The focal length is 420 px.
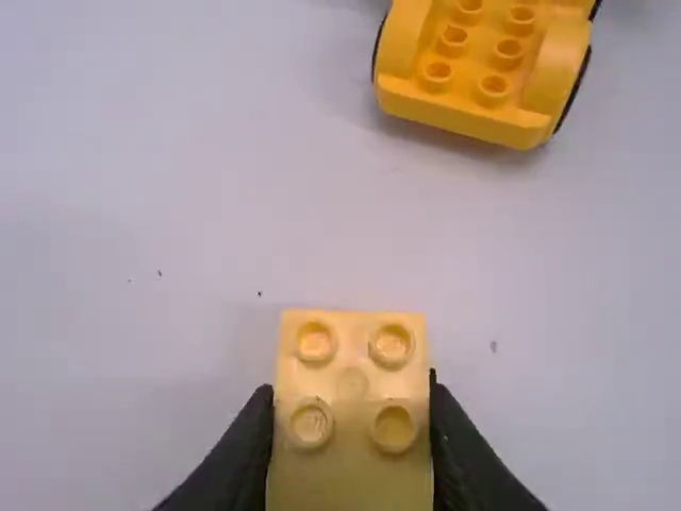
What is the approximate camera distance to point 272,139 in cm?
14.3

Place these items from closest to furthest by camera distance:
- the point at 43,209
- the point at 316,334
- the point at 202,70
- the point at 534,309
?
the point at 316,334, the point at 534,309, the point at 43,209, the point at 202,70

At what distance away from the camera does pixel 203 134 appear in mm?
146

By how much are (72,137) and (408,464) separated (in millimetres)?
156

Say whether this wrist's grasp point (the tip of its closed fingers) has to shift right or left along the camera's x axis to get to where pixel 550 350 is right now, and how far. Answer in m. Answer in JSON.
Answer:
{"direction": "right", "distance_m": 0.052}

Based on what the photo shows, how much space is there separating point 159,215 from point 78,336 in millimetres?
43

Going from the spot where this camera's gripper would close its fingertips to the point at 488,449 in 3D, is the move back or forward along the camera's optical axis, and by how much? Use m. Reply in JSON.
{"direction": "back", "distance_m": 0.029}

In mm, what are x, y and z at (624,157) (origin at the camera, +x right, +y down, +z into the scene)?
(88, -33, 132)

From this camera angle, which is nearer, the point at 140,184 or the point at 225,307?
the point at 225,307

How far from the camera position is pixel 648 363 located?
0.343 ft

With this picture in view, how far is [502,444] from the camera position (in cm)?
9.9

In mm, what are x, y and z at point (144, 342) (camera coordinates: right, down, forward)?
(-57, 23, 115)

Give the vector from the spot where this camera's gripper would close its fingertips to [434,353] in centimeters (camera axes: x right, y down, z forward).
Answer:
(2.2, -1.0, 1.4)

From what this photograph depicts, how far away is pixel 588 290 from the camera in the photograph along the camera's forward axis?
0.114m

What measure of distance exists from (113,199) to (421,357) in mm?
113

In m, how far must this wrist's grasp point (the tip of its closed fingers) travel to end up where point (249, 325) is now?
0.039

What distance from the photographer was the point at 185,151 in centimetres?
14.3

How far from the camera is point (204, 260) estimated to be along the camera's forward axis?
125 millimetres

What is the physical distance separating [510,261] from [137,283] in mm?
109

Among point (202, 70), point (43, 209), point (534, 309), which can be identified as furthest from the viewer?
point (202, 70)

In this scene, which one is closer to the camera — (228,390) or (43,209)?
(228,390)

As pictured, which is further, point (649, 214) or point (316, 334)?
point (649, 214)

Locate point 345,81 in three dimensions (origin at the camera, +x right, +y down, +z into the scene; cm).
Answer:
(-0.2, -6.6, 15.3)

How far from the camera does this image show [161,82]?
0.159 meters

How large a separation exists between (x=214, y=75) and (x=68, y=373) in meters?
0.115

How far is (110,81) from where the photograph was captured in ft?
0.527

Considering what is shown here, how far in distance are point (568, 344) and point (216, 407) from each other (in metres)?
0.093
